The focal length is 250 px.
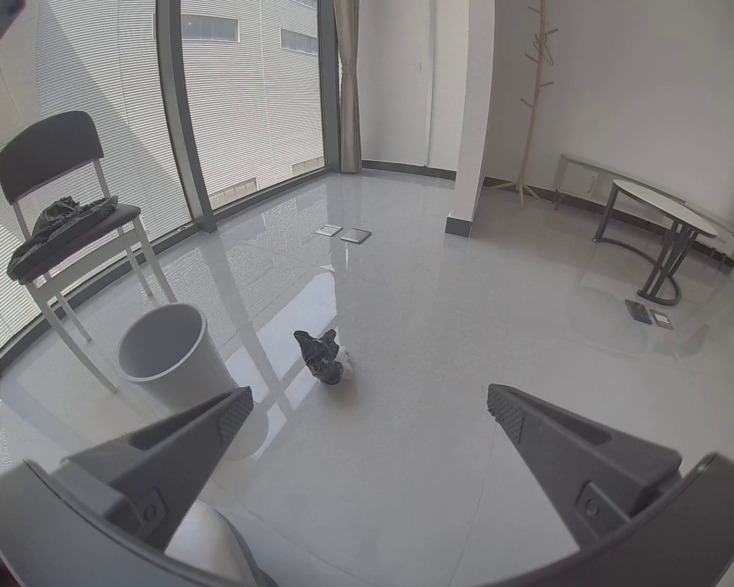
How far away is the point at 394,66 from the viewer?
170.1cm

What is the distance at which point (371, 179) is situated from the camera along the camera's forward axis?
2.08 m

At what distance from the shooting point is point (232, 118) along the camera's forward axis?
4.215ft

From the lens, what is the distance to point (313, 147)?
6.771 feet

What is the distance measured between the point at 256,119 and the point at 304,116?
21.22 inches

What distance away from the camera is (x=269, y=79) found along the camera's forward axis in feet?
4.48

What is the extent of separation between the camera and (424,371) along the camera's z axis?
0.66 metres

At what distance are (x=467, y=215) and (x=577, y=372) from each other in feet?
2.92

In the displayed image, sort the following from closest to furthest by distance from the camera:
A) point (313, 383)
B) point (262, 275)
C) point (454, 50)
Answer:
1. point (313, 383)
2. point (262, 275)
3. point (454, 50)

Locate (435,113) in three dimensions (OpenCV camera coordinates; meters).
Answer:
(0.628, -1.620, 1.858)

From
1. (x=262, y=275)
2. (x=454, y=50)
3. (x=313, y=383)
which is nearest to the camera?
(x=313, y=383)

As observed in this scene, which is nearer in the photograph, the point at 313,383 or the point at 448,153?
the point at 313,383

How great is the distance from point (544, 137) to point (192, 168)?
254.0 cm

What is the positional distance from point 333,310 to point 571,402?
77.9 cm

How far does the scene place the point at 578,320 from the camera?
0.75 m

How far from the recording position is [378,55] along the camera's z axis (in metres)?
1.68

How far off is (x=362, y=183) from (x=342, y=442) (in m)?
1.94

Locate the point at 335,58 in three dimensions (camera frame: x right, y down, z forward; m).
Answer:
(-0.281, -2.057, 1.615)

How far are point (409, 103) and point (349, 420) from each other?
2.48m

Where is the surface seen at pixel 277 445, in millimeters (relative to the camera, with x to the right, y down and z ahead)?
(-201, 348, 506)

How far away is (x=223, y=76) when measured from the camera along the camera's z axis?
107.3cm

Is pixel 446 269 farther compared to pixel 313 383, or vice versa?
pixel 446 269
